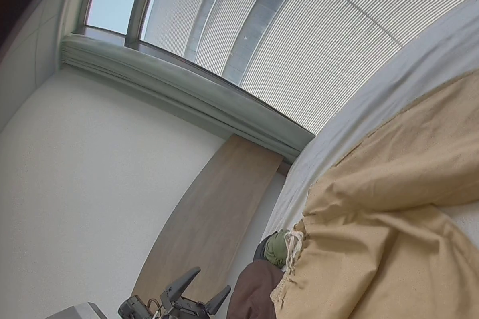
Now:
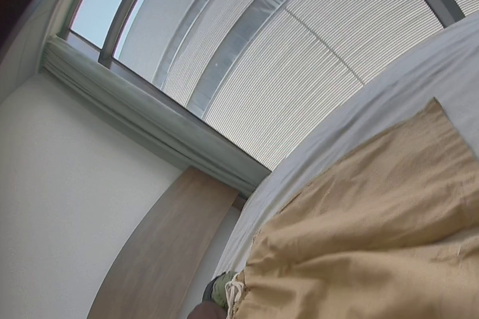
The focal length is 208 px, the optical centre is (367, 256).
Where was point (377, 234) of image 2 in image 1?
[472, 169]
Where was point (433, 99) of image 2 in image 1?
out of view
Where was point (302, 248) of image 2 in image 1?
[380, 189]
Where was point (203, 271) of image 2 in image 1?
[250, 235]
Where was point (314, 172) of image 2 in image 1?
[371, 126]
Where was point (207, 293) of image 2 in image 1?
[258, 253]
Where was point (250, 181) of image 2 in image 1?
[294, 146]
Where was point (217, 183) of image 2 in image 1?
[261, 150]
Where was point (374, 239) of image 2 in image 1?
[469, 174]
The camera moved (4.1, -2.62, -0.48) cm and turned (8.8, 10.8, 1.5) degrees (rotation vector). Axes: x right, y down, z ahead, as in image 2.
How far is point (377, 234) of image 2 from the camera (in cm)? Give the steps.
Same point in image 1: (472, 169)
Lens distortion: too large to triangulate
Depth ≈ 16.3 cm
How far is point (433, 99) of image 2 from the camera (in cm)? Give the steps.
Same point in image 1: out of view, so can't triangulate
Depth ≈ 24.4 cm
